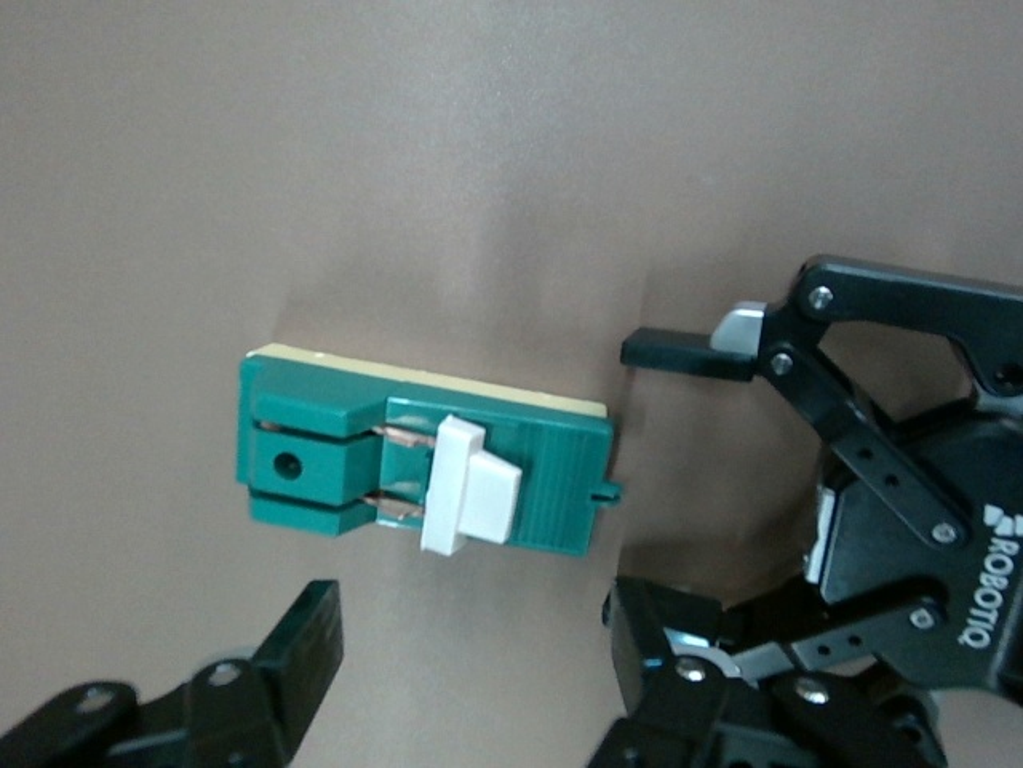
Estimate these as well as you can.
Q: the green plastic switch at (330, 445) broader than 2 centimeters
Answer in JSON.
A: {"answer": true}
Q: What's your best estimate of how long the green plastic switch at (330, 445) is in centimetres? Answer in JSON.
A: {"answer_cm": 11.9}
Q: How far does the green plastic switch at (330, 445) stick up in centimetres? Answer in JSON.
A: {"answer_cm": 4.6}
